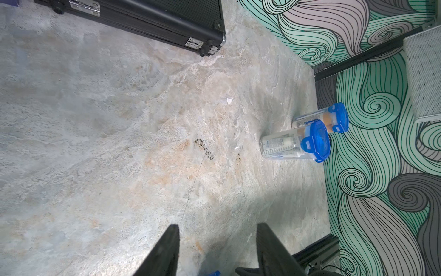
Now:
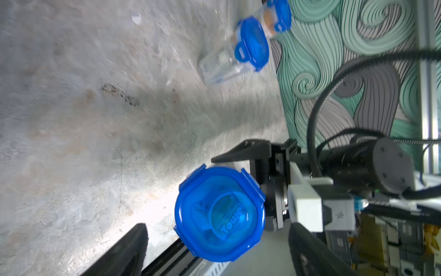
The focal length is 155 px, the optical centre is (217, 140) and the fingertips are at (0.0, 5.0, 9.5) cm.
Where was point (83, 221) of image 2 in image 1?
[145, 246]
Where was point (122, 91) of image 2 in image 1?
[206, 146]
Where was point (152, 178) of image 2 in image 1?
[203, 226]
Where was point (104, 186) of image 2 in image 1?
[169, 219]
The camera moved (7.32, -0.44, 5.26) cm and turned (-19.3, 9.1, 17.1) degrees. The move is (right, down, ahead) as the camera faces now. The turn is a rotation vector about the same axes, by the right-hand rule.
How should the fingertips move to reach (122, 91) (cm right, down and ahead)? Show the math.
In image 1: (206, 146)
Lens distortion: small
Without the rotation = (206, 146) rotated by (19.3, -9.1, -17.1) degrees = (174, 100)
Parallax in x = 174 - 122 = 52 px
Pixels from centre = 174 - 217 = -43 px
Depth = (focal length * move right - pixels from centre * move ahead) / parallax = (155 * 7.32 - (-43) * 5.26) / 52 = (1134.6 - (-226.18)) / 52 = 1360.78 / 52 = 26.2 cm
Right of the camera: about -16.0 cm
Down from the camera: about -7.9 cm
Offset = (right, down, depth) - fingertips = (-16.0, -7.9, 26.2) - (0.0, 5.0, 9.5) = (-16.0, -12.9, 16.7) cm
Between the fingers? no
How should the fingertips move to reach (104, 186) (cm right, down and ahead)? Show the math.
In image 1: (169, 219)
Lens distortion: small
Without the rotation = (169, 219) rotated by (19.3, -9.1, -17.1) degrees = (165, 177)
Parallax in x = 165 - 104 = 61 px
Pixels from centre = 165 - 217 = -52 px
Depth = (focal length * move right - pixels from centre * move ahead) / parallax = (155 * 7.32 - (-52) * 5.26) / 61 = (1134.6 - (-273.52)) / 61 = 1408.12 / 61 = 23.1 cm
Right of the camera: about -16.9 cm
Down from the camera: about 6.3 cm
Offset = (right, down, depth) - fingertips = (-16.9, 6.3, 23.1) - (0.0, 5.0, 9.5) = (-16.9, 1.3, 13.6) cm
Between the fingers? no
